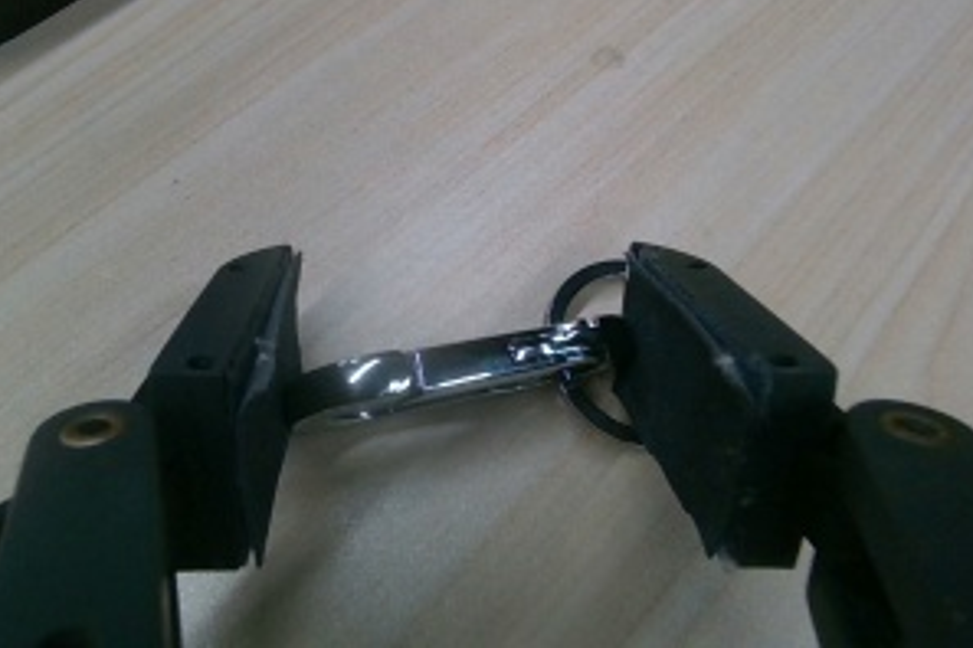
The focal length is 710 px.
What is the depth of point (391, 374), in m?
0.083
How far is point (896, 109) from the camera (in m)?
0.136
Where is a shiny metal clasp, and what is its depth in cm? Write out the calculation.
Location: (365, 387)
Endpoints: (287, 403), (605, 341)
Size in the image = √((605 - 287)² + (403 - 341)²) = 324 px
Actual size ≈ 4.0 cm
Distance = focal length × actual size / size in the image = 710 × 4.0 / 324 = 8.8 cm
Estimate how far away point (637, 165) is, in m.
0.129
